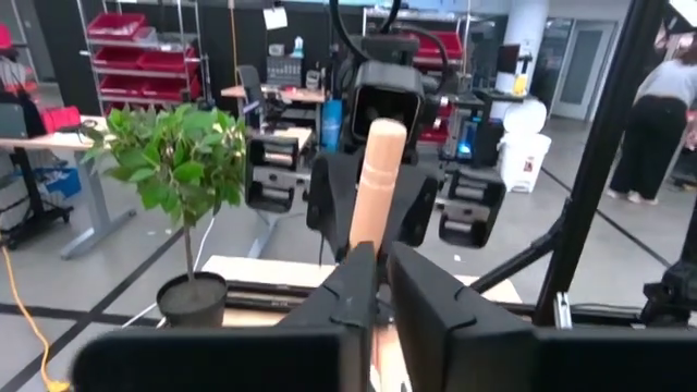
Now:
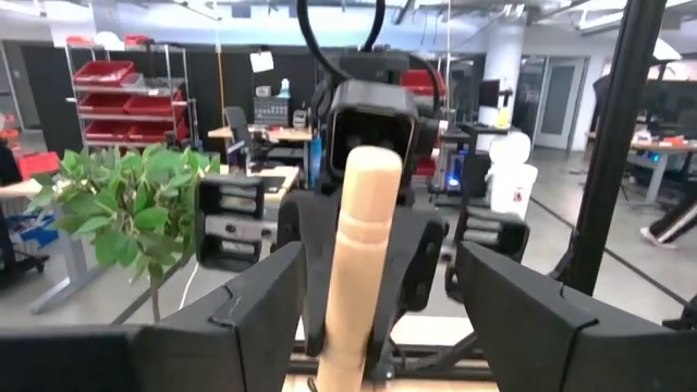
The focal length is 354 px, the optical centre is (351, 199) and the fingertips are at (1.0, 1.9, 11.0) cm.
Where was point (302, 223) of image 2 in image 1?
[330, 174]
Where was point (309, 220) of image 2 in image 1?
[336, 172]
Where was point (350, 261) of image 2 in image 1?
[368, 197]
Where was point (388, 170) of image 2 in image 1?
[396, 135]
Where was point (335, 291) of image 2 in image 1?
[357, 218]
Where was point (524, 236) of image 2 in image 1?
[501, 193]
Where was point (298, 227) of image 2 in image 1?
[328, 177]
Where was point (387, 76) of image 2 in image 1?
[401, 56]
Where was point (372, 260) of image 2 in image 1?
[383, 197]
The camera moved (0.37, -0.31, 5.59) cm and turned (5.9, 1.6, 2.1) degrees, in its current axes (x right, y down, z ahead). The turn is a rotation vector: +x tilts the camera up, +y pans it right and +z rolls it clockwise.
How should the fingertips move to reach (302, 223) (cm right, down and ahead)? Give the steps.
Same point in image 1: (330, 174)
Lens distortion: small
Without the rotation = (330, 174) rotated by (-5.9, -1.6, -2.1) degrees = (320, 211)
Parallax in x = 320 − 302 = 18 px
Pixels from centre = 320 − 351 = -31 px
Depth = (focal length × move right − pixels from centre × move ahead) / parallax = (354 × 0.37 − (-31) × 5.59) / 18 = (130.98 − (-173.29)) / 18 = 304.27 / 18 = 16.9 cm
Right of the camera = (x − centre x) × depth / focal length = (302 − 351) × 16.9 / 354 = -2.3 cm
Down from the camera = (y − centre y) × depth / focal length = (223 − 199) × 16.9 / 354 = 1.1 cm
Offset = (right, down, depth) − fingertips = (-2.3, 1.1, 16.9) − (1.0, 1.9, 11.0) = (-3.3, -0.8, 5.9) cm
Between the fingers? no
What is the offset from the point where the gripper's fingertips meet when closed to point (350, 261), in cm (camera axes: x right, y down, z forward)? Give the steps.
Same point in image 1: (368, 197)
Lens distortion: small
Without the rotation = (368, 197) rotated by (-5.9, -1.6, -2.1) degrees = (359, 233)
Parallax in y = 233 − 261 = -28 px
Pixels from centre = 233 − 199 = 34 px
Depth = (focal length × move down − pixels from centre × move ahead) / parallax = (354 × (-0.31) − 34 × 5.59) / (-28) = (-109.74 − 190.06) / (-28) = -299.8 / (-28) = 10.7 cm
Right of the camera = (x − centre x) × depth / focal length = (350 − 351) × 10.7 / 354 = 0.0 cm
Down from the camera = (y − centre y) × depth / focal length = (261 − 199) × 10.7 / 354 = 1.9 cm
Offset = (right, down, depth) − fingertips = (0.0, 1.9, 10.7) − (1.0, 1.9, 11.0) = (-1.0, 0.0, -0.3) cm
Between the fingers? yes
